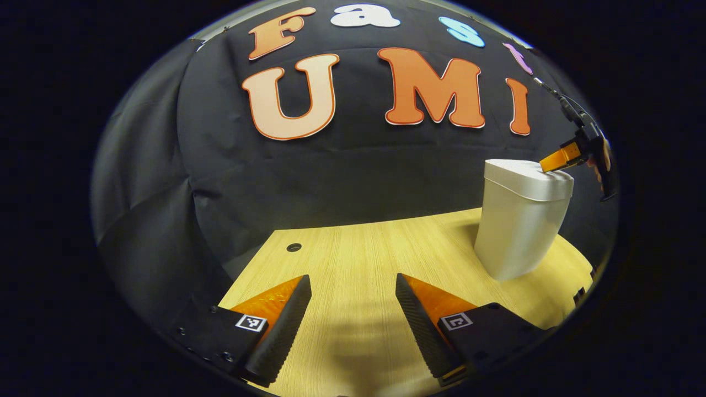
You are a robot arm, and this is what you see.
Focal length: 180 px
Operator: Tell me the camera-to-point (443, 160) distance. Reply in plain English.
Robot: Point (443, 160) has a depth from the camera of 53.7 centimeters.
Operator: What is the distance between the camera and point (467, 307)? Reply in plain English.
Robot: Measured from the camera, point (467, 307) is 7.5 centimeters away.
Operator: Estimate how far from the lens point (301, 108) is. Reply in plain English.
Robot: The range from the camera to point (301, 108) is 46.2 centimeters.
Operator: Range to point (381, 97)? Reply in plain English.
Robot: From the lens, point (381, 97) is about 45.2 centimeters away.
